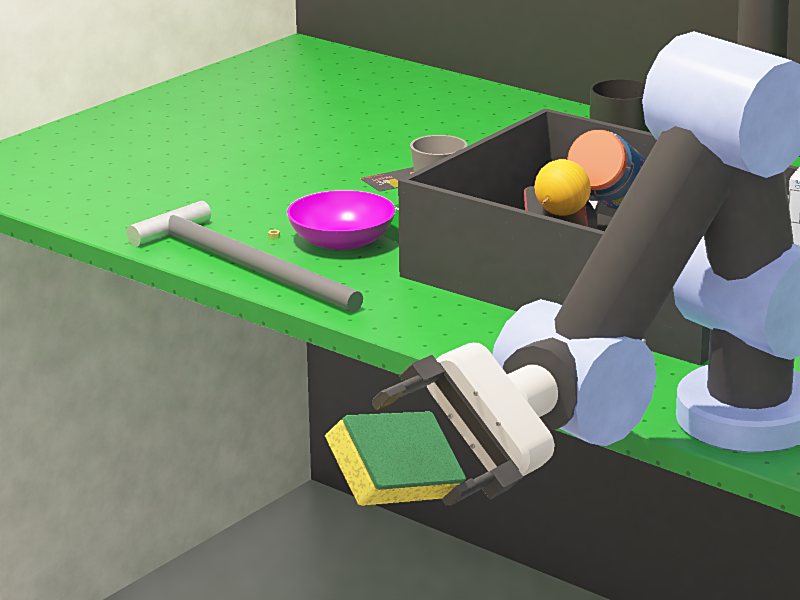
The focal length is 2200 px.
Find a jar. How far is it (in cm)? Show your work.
Location: (607, 165)
Edges: (590, 182), (620, 137)
Apparent span = sqrt((620 - 590)^2 + (182 - 137)^2) = 54 px
Physical span ≈ 6.2 cm
Depth = focal length * physical span / apparent span = 2200 * 6.2 / 54 = 252.6 cm
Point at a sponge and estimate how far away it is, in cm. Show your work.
Location: (394, 457)
Edges: (392, 413), (399, 501)
Apparent span = sqrt((399 - 392)^2 + (501 - 413)^2) = 88 px
Physical span ≈ 7.7 cm
Depth = focal length * physical span / apparent span = 2200 * 7.7 / 88 = 192.5 cm
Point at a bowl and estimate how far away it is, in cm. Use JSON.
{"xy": [341, 218], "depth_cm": 268.4}
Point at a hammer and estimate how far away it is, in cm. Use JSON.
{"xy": [240, 253], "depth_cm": 256.5}
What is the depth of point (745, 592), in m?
3.19
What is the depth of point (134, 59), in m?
3.14
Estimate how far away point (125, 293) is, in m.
3.25
